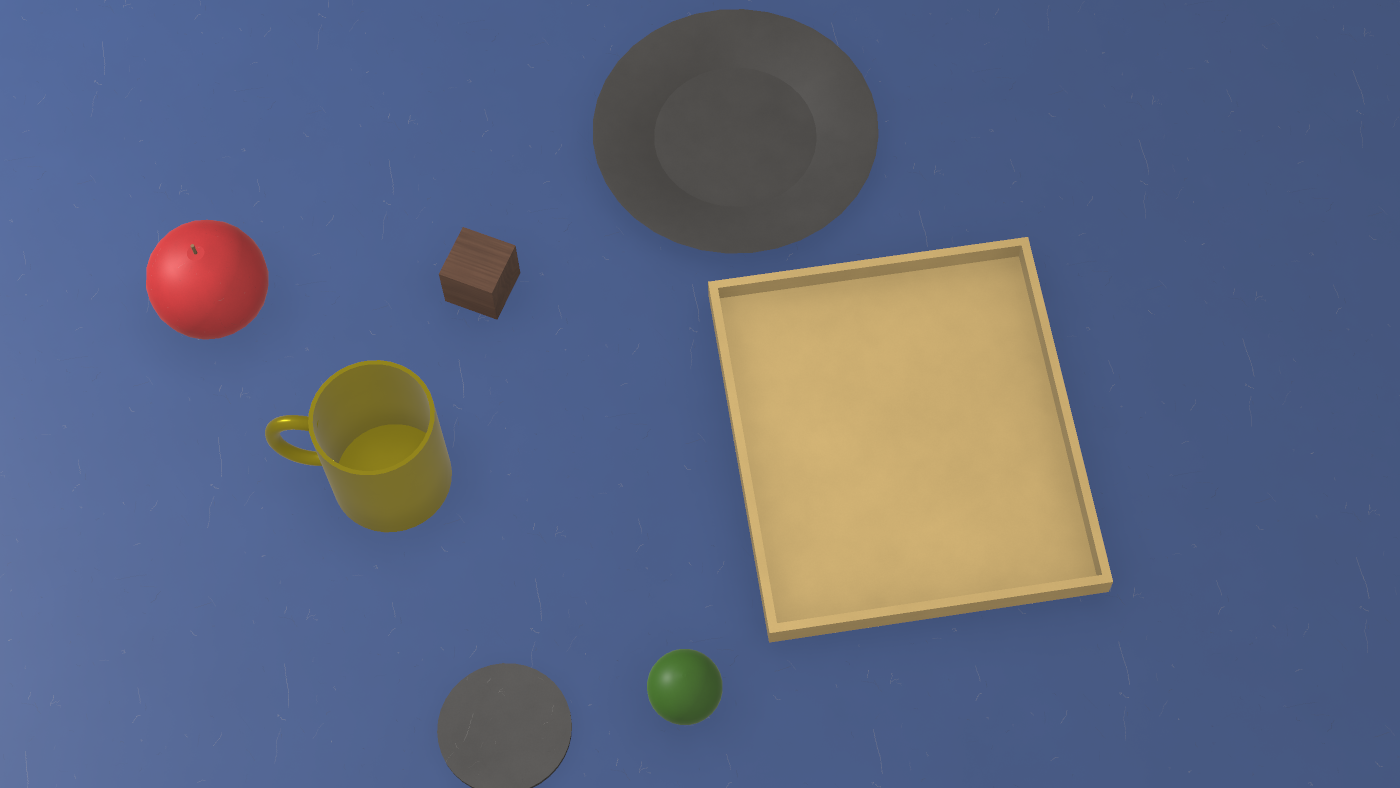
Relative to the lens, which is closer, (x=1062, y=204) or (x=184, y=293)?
(x=184, y=293)

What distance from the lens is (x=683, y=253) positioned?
160.5 cm

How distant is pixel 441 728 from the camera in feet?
4.763

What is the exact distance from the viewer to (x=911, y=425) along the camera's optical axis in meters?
1.541

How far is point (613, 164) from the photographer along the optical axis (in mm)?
1621

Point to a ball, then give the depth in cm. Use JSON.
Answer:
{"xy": [684, 687], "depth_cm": 141.6}

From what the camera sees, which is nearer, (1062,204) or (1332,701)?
(1332,701)

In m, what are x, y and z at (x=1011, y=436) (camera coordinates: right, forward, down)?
(0.216, 1.537, 0.029)

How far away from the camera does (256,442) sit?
5.068 ft

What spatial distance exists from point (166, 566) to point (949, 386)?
0.553 metres

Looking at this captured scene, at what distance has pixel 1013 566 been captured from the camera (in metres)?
1.496

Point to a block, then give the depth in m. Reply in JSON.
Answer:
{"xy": [479, 273], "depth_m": 1.553}

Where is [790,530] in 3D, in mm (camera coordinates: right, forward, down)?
(62, 1509, 93)

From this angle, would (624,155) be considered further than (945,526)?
Yes

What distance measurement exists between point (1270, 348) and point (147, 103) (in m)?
0.844

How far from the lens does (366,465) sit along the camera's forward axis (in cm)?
153.2

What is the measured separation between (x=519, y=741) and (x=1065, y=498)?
1.329 feet

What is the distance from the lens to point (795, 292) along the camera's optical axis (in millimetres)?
1587

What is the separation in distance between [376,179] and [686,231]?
9.26 inches
